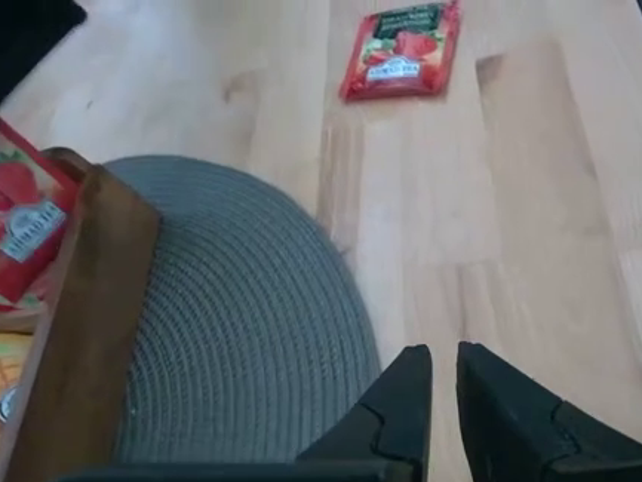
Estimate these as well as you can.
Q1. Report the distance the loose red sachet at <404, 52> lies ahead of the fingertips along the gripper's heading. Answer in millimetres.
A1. 221 mm.

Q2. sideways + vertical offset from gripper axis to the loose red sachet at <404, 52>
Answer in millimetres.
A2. 5 mm to the left; 81 mm up.

